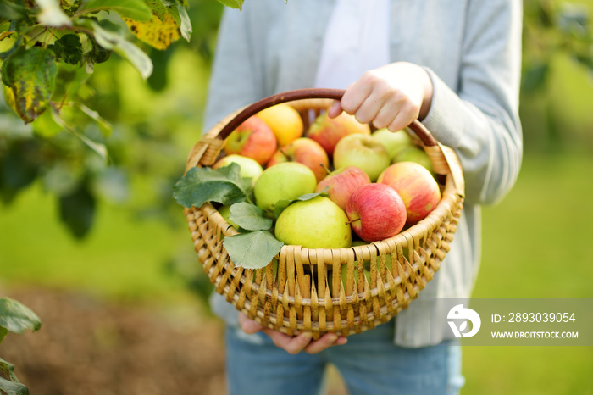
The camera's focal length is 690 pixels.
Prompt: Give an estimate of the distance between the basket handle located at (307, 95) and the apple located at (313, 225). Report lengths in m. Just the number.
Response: 0.130

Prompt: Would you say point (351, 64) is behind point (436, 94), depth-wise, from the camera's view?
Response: yes

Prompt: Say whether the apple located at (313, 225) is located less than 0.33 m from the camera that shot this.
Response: no

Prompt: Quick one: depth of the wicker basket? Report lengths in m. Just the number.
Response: 0.633

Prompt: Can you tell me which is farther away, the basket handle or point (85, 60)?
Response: basket handle

